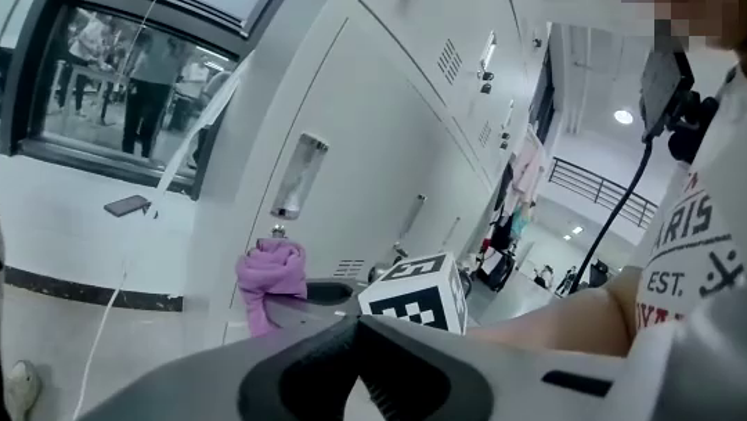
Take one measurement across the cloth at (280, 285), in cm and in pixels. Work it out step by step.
Actual span ≈ 7.4 cm
Edges: (237, 287), (307, 284)
Span in pixels = √((307 − 237)² + (287 − 284)²) = 70 px
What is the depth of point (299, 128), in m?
0.227
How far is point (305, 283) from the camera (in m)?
0.227
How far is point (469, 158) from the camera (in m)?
0.531
